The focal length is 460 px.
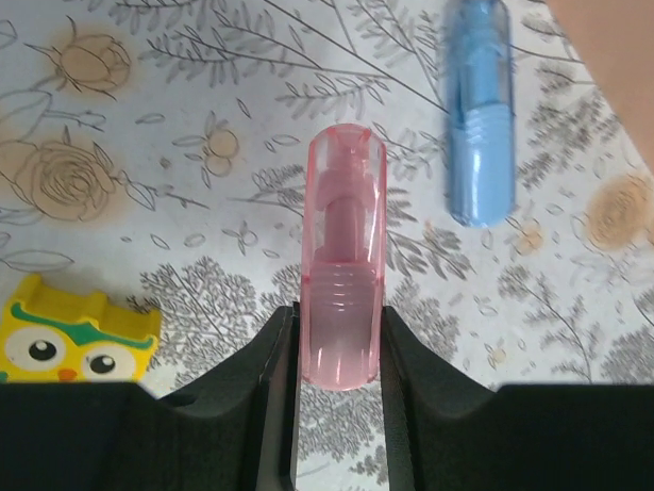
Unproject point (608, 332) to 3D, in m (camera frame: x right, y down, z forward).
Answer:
(0.162, 0.050, 0.253)

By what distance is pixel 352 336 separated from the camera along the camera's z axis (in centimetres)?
14.0

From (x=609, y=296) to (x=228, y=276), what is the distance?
203mm

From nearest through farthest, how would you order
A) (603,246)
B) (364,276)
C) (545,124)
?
(364,276) < (545,124) < (603,246)

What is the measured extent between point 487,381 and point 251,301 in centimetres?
13.9

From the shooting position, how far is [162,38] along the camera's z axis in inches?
5.71

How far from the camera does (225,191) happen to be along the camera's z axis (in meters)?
0.168

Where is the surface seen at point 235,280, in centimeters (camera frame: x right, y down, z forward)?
(-3.6, 1.4, 18.3)

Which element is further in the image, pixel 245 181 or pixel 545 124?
pixel 545 124

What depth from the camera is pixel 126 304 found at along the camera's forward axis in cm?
17.5

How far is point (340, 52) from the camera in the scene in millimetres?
160

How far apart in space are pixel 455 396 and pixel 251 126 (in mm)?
121

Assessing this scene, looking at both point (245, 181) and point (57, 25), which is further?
point (245, 181)

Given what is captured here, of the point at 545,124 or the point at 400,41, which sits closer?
the point at 400,41

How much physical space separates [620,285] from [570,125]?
0.103 m

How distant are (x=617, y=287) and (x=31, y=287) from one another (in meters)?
0.270

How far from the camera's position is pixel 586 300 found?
0.238 m

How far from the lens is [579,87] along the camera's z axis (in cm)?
18.8

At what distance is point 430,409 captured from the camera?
2.42 inches

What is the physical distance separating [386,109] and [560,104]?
79mm

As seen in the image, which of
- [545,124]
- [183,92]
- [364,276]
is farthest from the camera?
[545,124]

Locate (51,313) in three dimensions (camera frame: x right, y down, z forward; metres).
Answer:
(-0.091, 0.023, 0.154)

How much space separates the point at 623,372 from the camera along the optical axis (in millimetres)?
271
